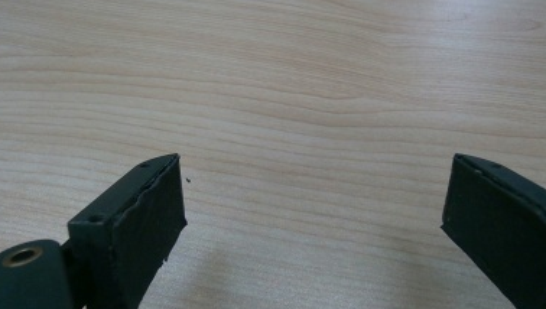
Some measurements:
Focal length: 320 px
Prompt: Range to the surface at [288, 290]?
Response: 10.4 cm

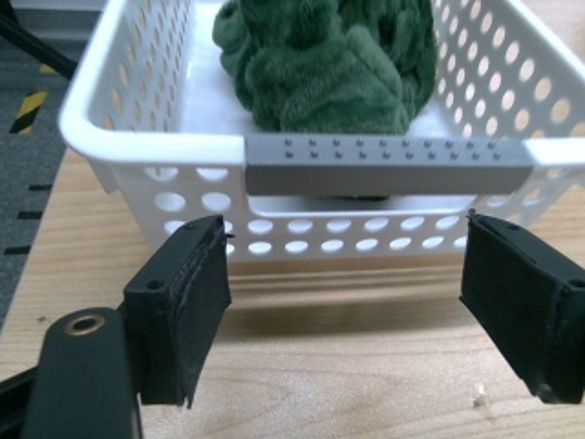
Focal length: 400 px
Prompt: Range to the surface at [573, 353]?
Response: 7.0 cm

